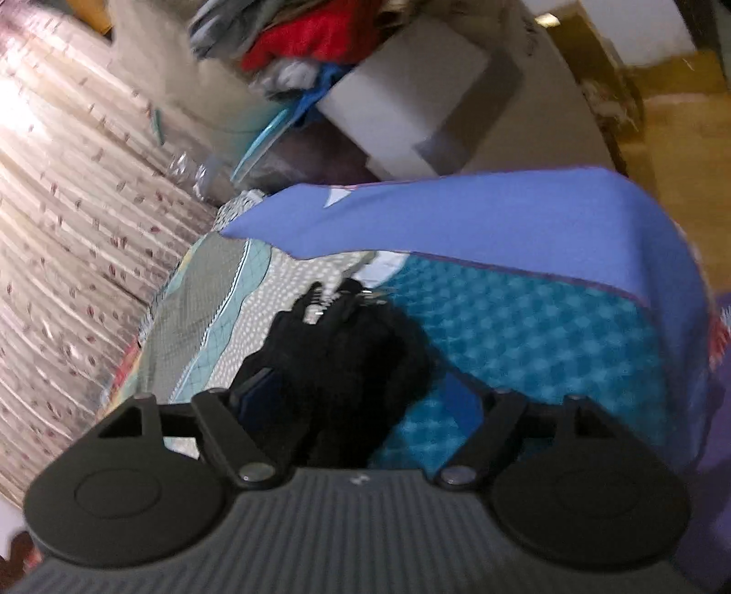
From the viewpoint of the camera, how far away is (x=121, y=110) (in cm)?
117.9

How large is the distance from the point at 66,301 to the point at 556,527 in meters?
1.691

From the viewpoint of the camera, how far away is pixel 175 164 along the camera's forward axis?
4.427ft

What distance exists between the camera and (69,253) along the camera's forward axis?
3.611ft

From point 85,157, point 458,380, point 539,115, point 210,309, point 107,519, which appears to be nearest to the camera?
point 107,519

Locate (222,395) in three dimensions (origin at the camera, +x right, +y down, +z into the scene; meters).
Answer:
(-0.040, 0.029, 0.092)

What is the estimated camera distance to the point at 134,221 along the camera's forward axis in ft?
4.203

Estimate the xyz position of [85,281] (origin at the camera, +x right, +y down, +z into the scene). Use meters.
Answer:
(-1.199, -0.058, 1.153)

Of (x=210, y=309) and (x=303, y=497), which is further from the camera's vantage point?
(x=210, y=309)

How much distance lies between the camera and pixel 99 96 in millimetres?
1101

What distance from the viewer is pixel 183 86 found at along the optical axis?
60.7 cm

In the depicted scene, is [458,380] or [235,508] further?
[458,380]

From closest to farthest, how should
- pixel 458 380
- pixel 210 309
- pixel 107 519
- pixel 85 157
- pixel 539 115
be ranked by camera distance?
pixel 107 519 < pixel 458 380 < pixel 539 115 < pixel 210 309 < pixel 85 157

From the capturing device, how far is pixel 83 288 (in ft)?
3.772

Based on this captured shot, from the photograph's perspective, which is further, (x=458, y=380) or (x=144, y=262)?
(x=144, y=262)

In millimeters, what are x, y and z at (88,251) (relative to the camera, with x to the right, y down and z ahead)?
(-1190, -194, 1158)

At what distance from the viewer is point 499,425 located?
73mm

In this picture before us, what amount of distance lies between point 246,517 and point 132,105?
1.856m

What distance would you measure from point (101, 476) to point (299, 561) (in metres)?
0.042

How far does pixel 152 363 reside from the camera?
0.684 m

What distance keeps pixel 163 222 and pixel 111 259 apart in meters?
0.301

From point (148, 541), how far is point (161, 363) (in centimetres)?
76.3
